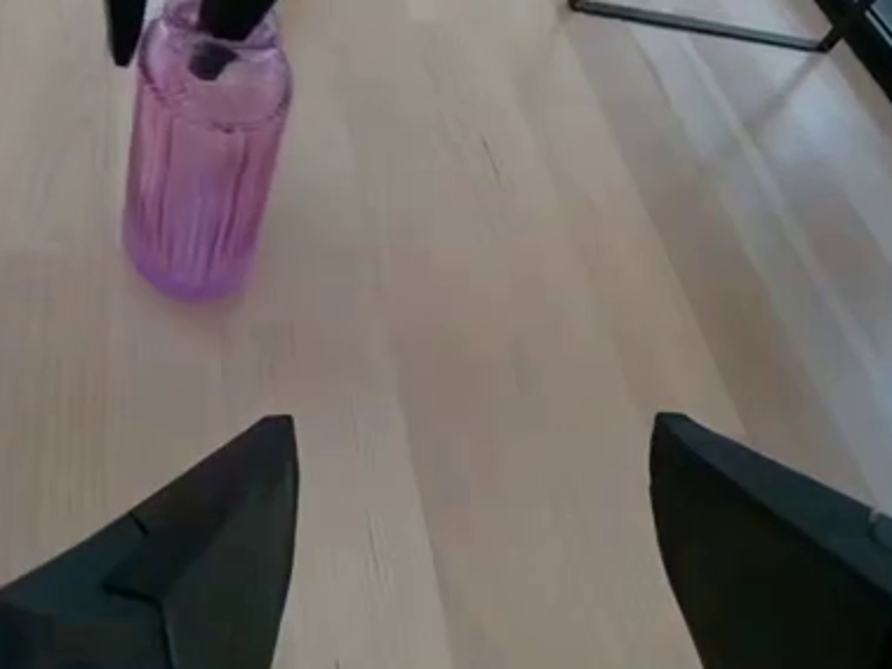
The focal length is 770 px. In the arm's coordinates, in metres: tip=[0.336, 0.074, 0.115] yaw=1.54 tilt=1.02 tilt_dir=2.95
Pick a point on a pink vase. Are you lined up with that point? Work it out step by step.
Pink vase: pixel (215, 83)
Where the gripper would land if lowered straight down: (319, 665)
Error right in the picture: about -0.050 m
Error up in the picture: about 0.131 m
Picture right, in the arm's axes = (cos(yaw), sin(yaw)) = (cos(1.54), sin(1.54)) = (0.031, 1.000)
Picture up, in the arm's axes = (-sin(yaw), cos(yaw)) = (-1.000, 0.031)
Move = error right * picture right + error up * picture up = -0.050 * (0.031, 1.000) + 0.131 * (-1.000, 0.031) = (-0.133, -0.046) m
Goal = tip + move = (0.336, 0.074) + (-0.133, -0.046) = (0.203, 0.028) m
Length of the move = sqrt((-0.133)^2 + (-0.046)^2) = 0.141 m
Lined up (within 0.02 m)? 0.141 >= 0.02, so no
